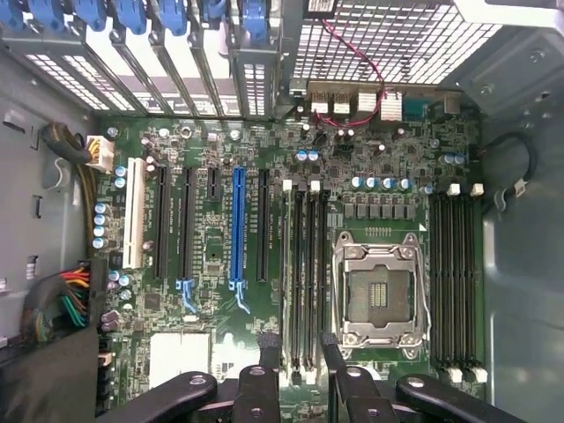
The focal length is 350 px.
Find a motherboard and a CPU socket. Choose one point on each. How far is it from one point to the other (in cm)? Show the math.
Motherboard: at (240, 229), depth ≈ 27.9 cm
CPU socket: at (379, 307), depth ≈ 28.4 cm
Difference in the image plane ≈ 13.0 cm
Depth difference = 28.4 - 27.9 = 0.5 cm
Total distance = √(difference in the image plane² + depth difference²) = √(13.0² + 0.5²) = 13.0 cm
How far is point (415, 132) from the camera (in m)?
0.30
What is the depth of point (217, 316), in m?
0.28
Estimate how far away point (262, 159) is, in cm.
29.1
